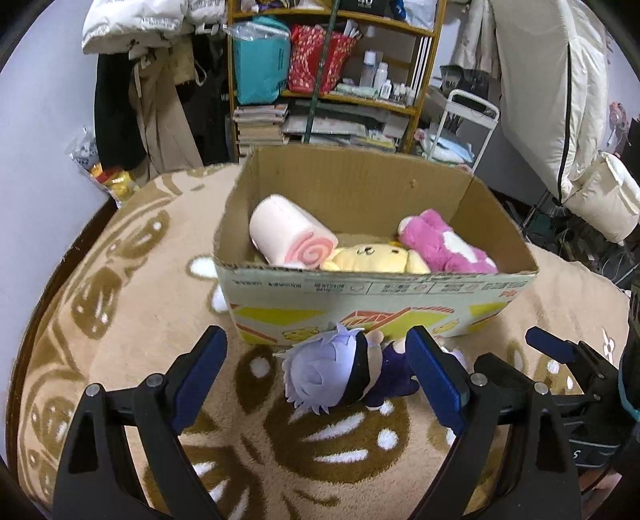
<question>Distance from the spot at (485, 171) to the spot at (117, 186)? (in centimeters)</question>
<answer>175.5cm</answer>
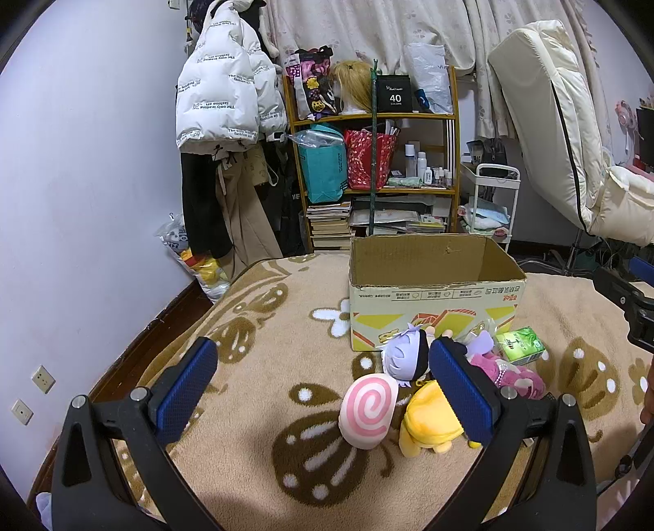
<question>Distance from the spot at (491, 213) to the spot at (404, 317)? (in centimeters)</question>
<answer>84.6cm</answer>
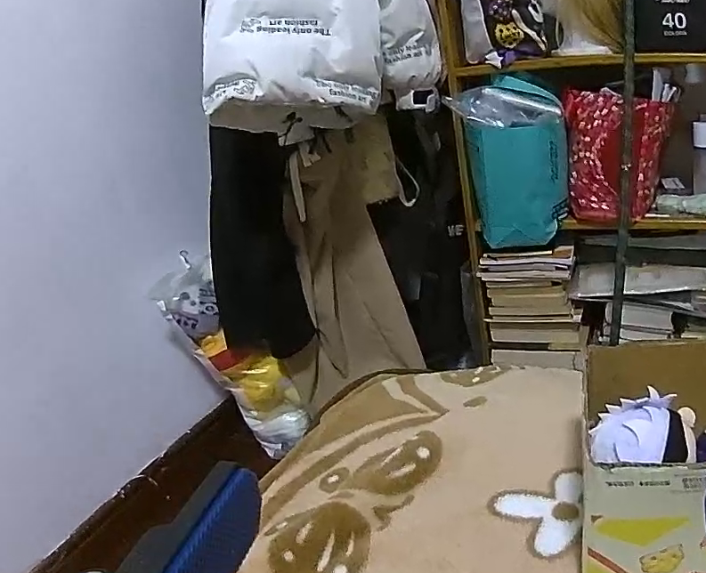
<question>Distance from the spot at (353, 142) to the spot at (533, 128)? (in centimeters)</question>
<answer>36.8cm</answer>
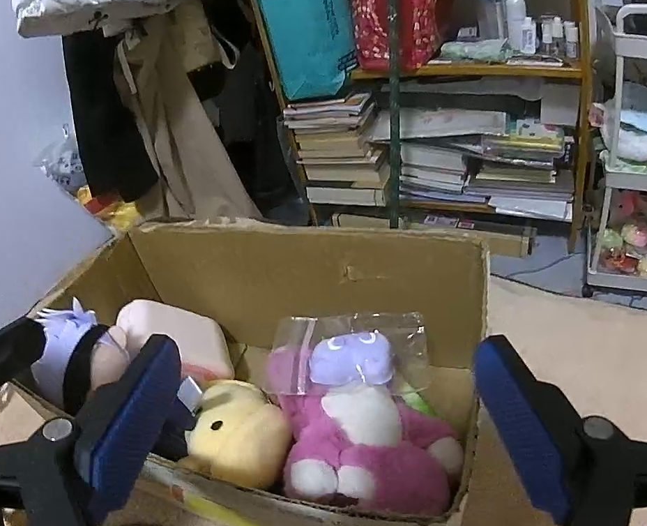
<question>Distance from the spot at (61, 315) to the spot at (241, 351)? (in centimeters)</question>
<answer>14.3cm</answer>
